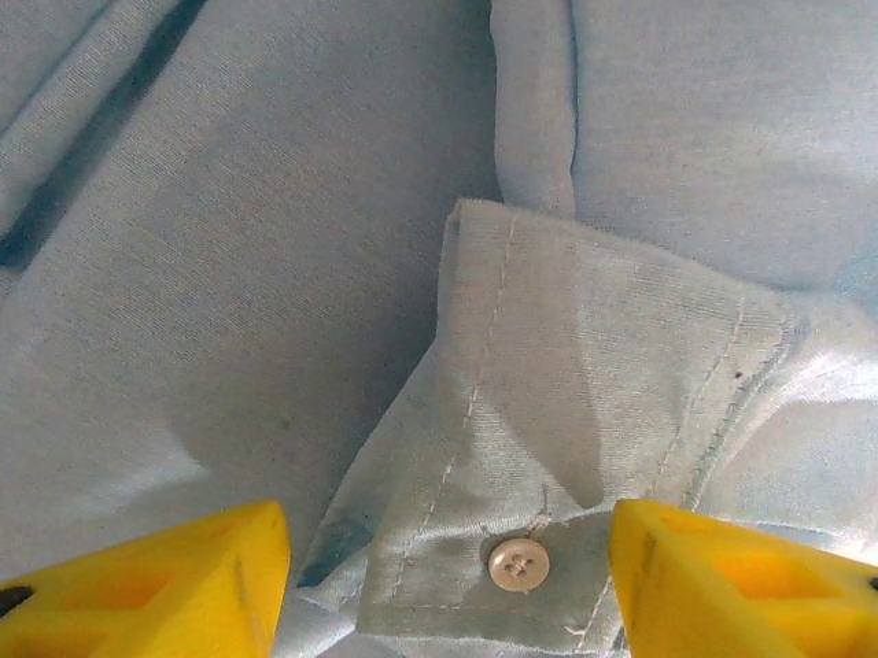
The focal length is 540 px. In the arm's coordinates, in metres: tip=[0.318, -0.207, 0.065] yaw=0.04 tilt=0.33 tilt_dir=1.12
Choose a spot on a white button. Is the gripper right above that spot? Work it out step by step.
White button: pixel (519, 564)
Spot straight below the gripper: (448, 528)
Error right in the picture ≈ 0.011 m
Error up in the picture ≈ -0.005 m
Picture right, in the arm's axes = (cos(yaw), sin(yaw)) = (cos(0.04), sin(0.04)) = (0.999, 0.040)
Picture up, in the arm's axes = (-sin(yaw), cos(yaw)) = (-0.040, 0.999)
Move = error right * picture right + error up * picture up = 0.011 * (0.999, 0.040) + (-0.005) * (-0.040, 0.999) = (0.011, -0.005) m
Goal = tip + move = (0.318, -0.207) + (0.011, -0.005) = (0.329, -0.212) m
Distance to move = sqrt(0.011^2 + (-0.005)^2) = 0.012 m
Lined up (within 0.02 m)? 0.012 < 0.02, so yes
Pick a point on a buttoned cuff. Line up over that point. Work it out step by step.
Buttoned cuff: pixel (575, 398)
Spot straight below the gripper: (448, 528)
Error right in the picture ≈ 0.020 m
Error up in the picture ≈ 0.024 m
Picture right, in the arm's axes = (cos(yaw), sin(yaw)) = (cos(0.04), sin(0.04)) = (0.999, 0.040)
Picture up, in the arm's axes = (-sin(yaw), cos(yaw)) = (-0.040, 0.999)
Move = error right * picture right + error up * picture up = 0.020 * (0.999, 0.040) + 0.024 * (-0.040, 0.999) = (0.019, 0.025) m
Goal = tip + move = (0.318, -0.207) + (0.019, 0.025) = (0.337, -0.182) m
Distance to move = sqrt(0.019^2 + 0.025^2) = 0.031 m
Lined up before the move (within 0.02 m)? 0.031 >= 0.02, so no
